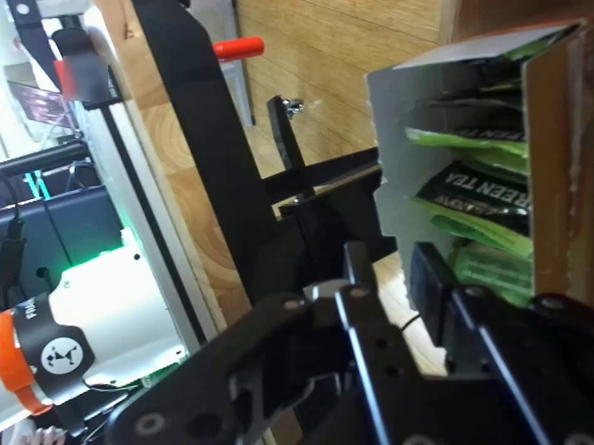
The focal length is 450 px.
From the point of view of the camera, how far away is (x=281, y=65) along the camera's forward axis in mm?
1708

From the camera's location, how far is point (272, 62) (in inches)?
69.17

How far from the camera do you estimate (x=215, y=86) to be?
44.1cm

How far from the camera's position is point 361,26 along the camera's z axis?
1241 mm

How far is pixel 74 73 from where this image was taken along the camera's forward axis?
45.2 cm

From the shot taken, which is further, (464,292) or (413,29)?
(413,29)

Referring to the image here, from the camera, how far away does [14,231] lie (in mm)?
491

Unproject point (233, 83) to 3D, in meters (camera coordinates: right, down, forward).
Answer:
(-0.288, -0.633, 2.076)

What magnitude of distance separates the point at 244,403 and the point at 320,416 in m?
0.414

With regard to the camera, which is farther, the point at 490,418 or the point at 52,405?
the point at 52,405

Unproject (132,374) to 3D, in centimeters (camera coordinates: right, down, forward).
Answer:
(-18.8, 17.4, 52.0)

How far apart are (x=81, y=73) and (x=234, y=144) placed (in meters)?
0.167

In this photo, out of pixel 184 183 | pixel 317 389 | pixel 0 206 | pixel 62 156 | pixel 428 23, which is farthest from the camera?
pixel 428 23

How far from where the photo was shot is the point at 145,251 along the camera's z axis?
0.474 meters

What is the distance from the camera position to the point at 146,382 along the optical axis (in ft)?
2.017

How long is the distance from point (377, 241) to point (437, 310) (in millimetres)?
383

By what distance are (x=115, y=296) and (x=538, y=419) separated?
482 mm

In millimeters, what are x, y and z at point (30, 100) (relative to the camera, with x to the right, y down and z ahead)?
(-1073, -492, 1845)

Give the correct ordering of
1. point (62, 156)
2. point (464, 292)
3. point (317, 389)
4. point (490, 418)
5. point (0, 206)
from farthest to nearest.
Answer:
point (62, 156) → point (0, 206) → point (317, 389) → point (464, 292) → point (490, 418)

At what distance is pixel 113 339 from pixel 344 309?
430 millimetres

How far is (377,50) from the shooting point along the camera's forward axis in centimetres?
121.8

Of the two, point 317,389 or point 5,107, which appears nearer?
point 317,389

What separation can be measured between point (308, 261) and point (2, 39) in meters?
2.976
